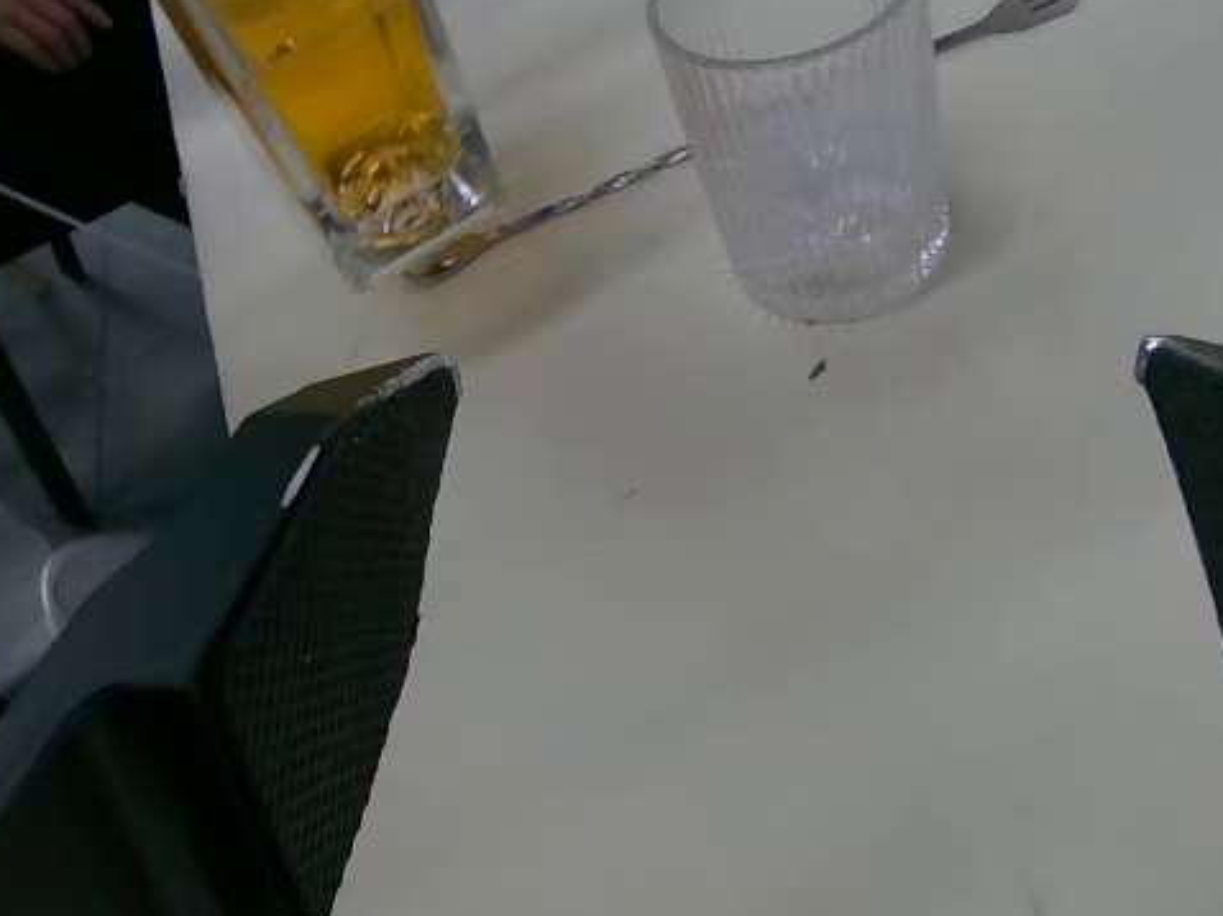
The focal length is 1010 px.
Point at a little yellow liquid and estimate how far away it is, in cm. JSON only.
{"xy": [315, 6], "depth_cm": 24.9}
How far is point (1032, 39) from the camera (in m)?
0.347
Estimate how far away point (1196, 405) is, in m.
0.094
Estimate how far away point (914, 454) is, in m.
0.256
